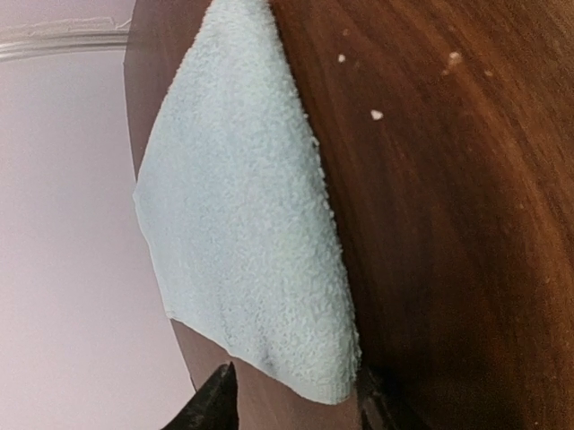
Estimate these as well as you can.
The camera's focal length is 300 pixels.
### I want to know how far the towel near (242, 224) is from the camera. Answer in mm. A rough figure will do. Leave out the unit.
113

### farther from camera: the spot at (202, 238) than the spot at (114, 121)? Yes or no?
No

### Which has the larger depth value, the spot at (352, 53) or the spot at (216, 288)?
spot at (216, 288)

